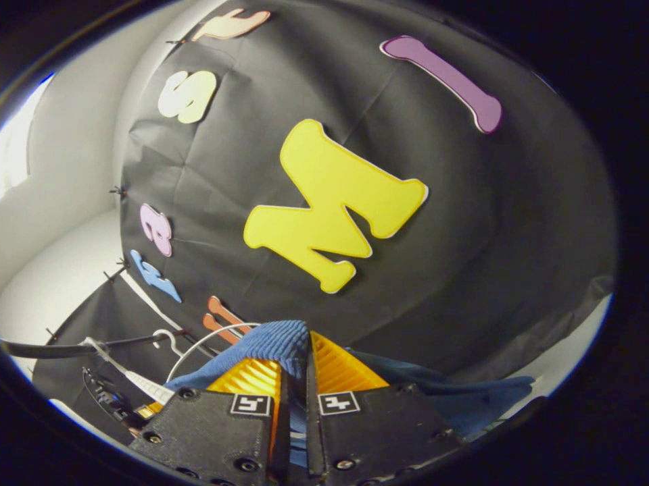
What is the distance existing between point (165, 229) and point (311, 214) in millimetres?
529

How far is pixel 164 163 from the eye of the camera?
49.6 cm

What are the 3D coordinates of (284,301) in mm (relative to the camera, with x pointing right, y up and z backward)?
(-107, -182, -568)

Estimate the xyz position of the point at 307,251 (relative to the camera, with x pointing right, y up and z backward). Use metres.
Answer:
(-0.038, -0.021, -0.481)

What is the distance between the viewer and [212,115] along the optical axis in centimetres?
39.9

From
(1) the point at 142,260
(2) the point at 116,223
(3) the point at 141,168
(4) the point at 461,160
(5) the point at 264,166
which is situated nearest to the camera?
(4) the point at 461,160

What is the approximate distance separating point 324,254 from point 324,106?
0.355 m

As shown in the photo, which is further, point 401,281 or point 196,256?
point 196,256

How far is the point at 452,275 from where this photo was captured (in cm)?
43.0

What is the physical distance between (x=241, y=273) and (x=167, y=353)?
0.692 metres

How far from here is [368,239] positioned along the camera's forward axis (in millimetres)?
440

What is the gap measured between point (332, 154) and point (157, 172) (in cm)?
57.0

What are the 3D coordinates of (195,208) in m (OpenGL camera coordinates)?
(-0.357, 0.113, -0.525)

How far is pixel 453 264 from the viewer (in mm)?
419

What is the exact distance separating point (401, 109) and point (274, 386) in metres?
0.464

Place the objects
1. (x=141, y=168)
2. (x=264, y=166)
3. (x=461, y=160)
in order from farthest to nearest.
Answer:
(x=141, y=168), (x=264, y=166), (x=461, y=160)

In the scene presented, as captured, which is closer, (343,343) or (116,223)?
(343,343)

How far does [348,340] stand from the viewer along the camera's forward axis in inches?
22.57

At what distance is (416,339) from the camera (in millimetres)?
526

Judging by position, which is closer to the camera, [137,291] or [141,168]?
[141,168]

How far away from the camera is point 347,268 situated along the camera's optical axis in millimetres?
477

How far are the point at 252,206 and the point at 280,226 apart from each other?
8.6cm

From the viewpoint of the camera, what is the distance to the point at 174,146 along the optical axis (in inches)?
18.20
